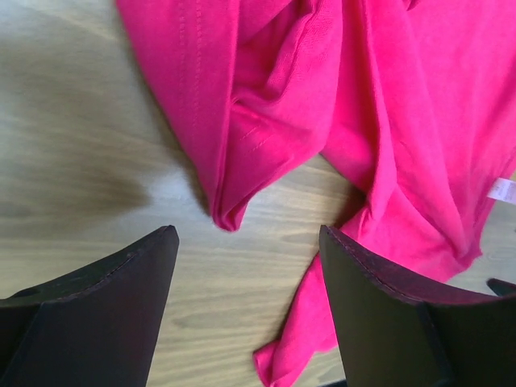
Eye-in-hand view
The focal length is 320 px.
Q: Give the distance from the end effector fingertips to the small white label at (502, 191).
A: Roughly 389mm.
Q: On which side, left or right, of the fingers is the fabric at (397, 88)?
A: Right, that's it.
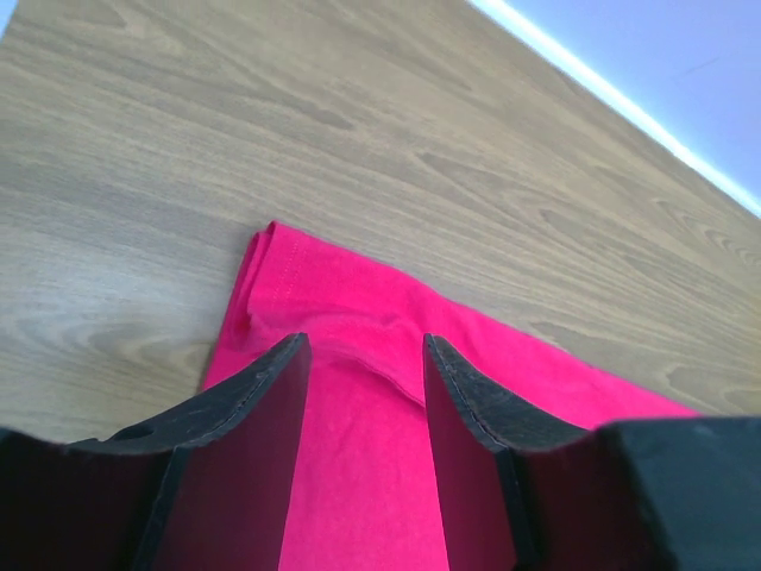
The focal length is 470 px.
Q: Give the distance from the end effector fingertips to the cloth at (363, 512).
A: Roughly 174mm.
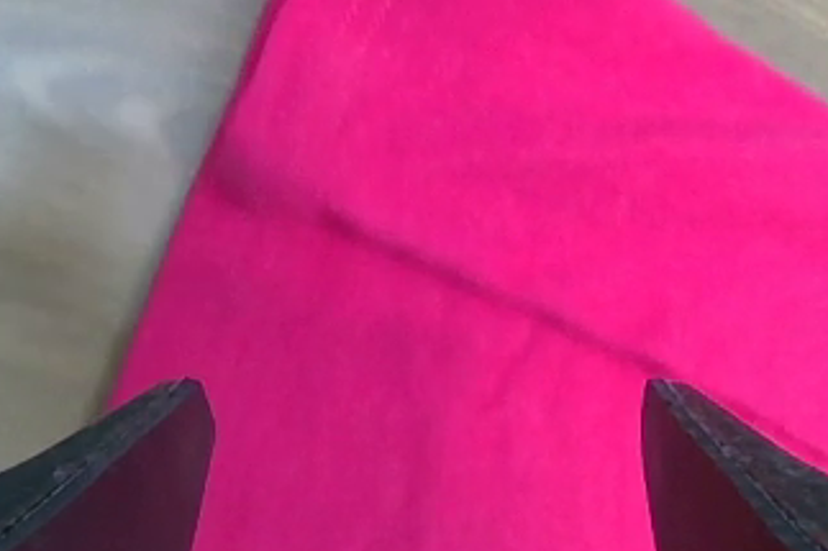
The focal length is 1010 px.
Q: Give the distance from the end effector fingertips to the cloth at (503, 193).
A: Roughly 99mm.
